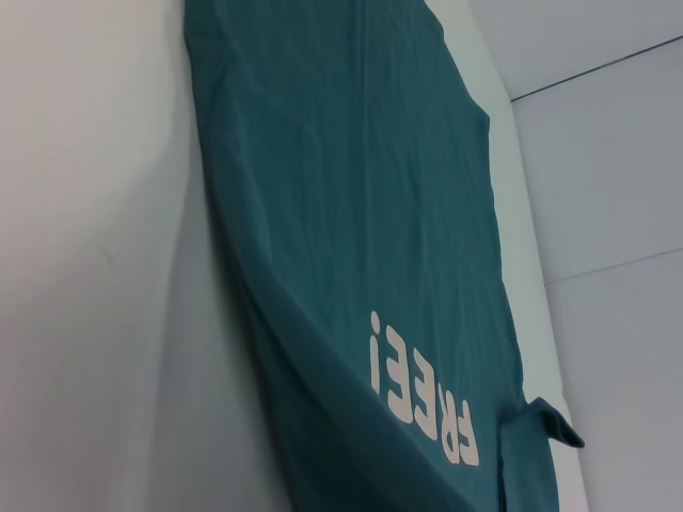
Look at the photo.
**Question:** Which lies at a shorter distance from the camera: the point at (512, 110) or the shirt at pixel (351, 212)?
**Answer:** the shirt at pixel (351, 212)

**Question:** The point at (679, 198) and the shirt at pixel (351, 212): distance?
**Answer:** about 77.4 cm

**Question:** The point at (271, 347) vs the point at (176, 415): is the first one nearer the camera?
**Answer:** no

**Question:** From where the camera stands, is the point at (601, 20) or the point at (338, 116) closer?
**Answer:** the point at (338, 116)

**Question:** What is the distance between the camera and the point at (477, 114)?
**Answer:** about 81.3 cm

**Question:** What's the distance from my viewpoint to the point at (679, 198)?
**Answer:** about 96.6 cm

**Question:** Using depth, how far is the point at (477, 114) from the point at (512, 110)?
**Answer:** about 43.4 cm

**Question:** How much is the distance from the point at (271, 347) to the point at (601, 20)?
**Answer:** about 102.1 cm

